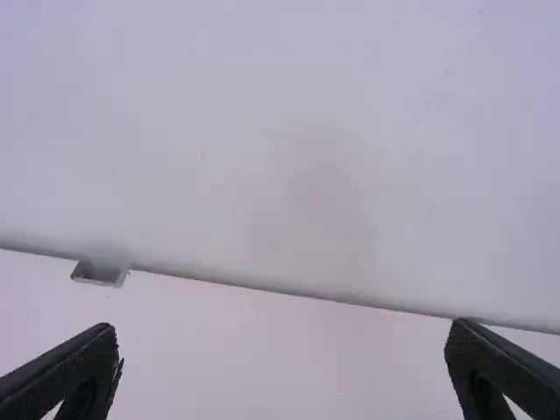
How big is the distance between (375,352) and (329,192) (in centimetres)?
23.5

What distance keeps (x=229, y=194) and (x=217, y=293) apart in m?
0.155

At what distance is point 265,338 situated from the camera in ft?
1.462

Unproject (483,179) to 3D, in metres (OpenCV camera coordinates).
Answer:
(0.226, -0.034, 0.381)

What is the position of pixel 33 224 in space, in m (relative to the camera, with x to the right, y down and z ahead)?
(-0.325, 0.019, 0.452)

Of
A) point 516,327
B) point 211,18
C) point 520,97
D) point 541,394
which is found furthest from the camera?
point 516,327

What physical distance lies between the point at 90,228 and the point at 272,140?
0.916ft

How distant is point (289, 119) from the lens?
34.1 cm

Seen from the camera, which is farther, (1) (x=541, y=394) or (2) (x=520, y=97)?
(2) (x=520, y=97)

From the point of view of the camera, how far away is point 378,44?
0.960 feet

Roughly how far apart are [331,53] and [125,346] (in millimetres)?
385

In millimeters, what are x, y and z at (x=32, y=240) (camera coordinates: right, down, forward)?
(-342, 42, 472)

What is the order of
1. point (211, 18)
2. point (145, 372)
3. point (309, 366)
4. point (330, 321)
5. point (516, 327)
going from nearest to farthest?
1. point (211, 18)
2. point (145, 372)
3. point (309, 366)
4. point (330, 321)
5. point (516, 327)

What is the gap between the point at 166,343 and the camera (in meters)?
0.412

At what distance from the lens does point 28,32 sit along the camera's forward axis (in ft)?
0.968

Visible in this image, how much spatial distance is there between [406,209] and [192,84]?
0.276 m

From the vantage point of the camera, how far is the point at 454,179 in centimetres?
38.3

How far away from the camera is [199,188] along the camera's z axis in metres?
0.401

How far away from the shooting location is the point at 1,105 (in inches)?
13.42

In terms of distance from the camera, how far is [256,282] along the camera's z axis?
514 millimetres

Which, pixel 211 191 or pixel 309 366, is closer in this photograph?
pixel 211 191

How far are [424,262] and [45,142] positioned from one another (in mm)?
486

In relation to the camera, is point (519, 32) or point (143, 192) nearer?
point (519, 32)
